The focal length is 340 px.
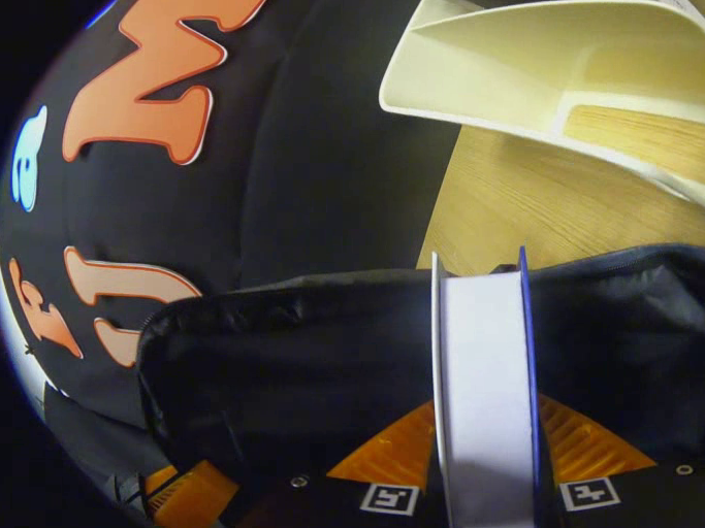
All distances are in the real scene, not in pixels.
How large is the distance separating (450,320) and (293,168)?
42.7 centimetres

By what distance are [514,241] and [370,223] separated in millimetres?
263

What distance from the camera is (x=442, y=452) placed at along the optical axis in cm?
9.0

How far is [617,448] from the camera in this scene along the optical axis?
0.064 m

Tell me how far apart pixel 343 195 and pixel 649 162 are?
1.393ft

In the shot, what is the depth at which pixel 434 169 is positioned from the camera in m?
0.526

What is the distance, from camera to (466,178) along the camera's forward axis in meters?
0.473

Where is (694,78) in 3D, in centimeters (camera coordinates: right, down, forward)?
(21.5, -15.8, 9.8)

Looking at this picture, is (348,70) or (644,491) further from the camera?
(348,70)

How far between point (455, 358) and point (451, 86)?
26.6 centimetres

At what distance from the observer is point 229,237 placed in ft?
1.672

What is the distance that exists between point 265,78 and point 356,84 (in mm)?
138

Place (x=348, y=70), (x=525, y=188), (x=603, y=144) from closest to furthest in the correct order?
1. (x=603, y=144)
2. (x=525, y=188)
3. (x=348, y=70)

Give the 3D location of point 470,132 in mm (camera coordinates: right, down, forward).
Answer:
(173, -242, 467)

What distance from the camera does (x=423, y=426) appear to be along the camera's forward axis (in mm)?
113

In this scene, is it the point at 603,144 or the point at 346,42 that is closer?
the point at 603,144

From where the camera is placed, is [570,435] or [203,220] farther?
[203,220]

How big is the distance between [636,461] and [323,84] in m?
0.530

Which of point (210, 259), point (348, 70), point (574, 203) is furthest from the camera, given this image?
point (210, 259)

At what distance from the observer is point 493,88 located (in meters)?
0.249

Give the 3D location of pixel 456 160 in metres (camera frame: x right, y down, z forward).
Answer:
(0.163, -0.196, 0.503)

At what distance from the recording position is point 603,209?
0.716ft

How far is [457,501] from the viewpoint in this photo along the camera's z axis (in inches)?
3.19
